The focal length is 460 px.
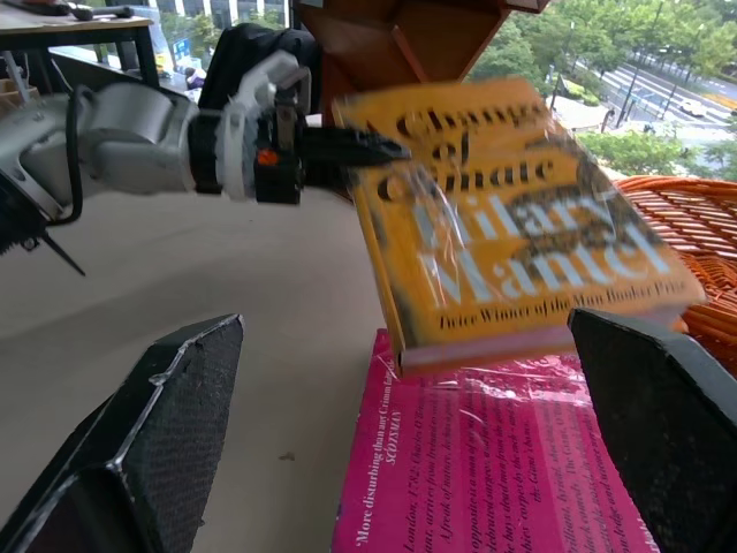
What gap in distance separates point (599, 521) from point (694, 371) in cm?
16.3

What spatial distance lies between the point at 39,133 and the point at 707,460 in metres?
0.346

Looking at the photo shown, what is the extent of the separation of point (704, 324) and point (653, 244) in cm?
8.0

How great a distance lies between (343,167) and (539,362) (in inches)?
6.67

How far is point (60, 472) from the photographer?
0.179 feet

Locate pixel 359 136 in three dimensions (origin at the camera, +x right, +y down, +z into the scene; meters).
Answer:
(-0.002, -0.088, 0.285)

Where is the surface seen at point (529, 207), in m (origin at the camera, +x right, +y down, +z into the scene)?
(0.094, -0.039, 0.256)

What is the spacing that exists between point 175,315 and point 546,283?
0.853 feet

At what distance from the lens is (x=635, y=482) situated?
7.8 centimetres

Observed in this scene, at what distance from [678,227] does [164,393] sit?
17.38 inches

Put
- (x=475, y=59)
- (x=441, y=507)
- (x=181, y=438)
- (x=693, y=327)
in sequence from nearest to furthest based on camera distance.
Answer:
(x=181, y=438)
(x=441, y=507)
(x=693, y=327)
(x=475, y=59)

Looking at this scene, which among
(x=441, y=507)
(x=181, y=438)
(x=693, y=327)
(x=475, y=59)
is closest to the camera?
(x=181, y=438)

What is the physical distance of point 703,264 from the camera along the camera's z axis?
0.363 meters

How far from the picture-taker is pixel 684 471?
6.6 cm

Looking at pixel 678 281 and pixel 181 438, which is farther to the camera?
pixel 678 281

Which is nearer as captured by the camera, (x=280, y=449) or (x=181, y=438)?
(x=181, y=438)

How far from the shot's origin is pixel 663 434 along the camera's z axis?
0.070 metres

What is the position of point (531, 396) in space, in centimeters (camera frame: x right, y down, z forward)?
(9.1, 6.5, 24.6)

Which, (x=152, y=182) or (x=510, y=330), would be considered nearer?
(x=510, y=330)

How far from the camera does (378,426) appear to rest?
0.233m

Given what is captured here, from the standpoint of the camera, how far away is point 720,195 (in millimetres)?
395

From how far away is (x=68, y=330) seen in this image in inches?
13.00

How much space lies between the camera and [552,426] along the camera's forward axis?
0.752ft
